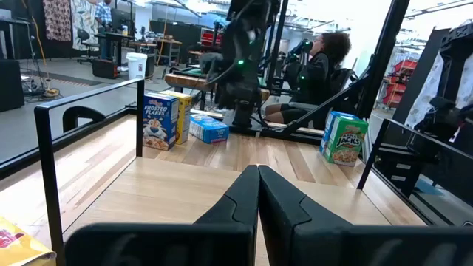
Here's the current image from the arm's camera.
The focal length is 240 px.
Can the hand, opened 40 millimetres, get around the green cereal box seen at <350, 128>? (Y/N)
N
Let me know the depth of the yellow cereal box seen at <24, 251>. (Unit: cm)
The depth is 18.8 centimetres.
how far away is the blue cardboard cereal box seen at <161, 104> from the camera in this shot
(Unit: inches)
The camera is 20.8 inches from the blue cardboard cereal box seen at <161, 104>.
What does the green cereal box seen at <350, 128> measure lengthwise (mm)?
close to 126 millimetres
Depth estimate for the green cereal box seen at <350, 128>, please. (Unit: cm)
Close to 61.8 centimetres.
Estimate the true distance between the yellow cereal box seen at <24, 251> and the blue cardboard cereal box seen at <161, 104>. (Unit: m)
About 0.375 metres, straight-line.
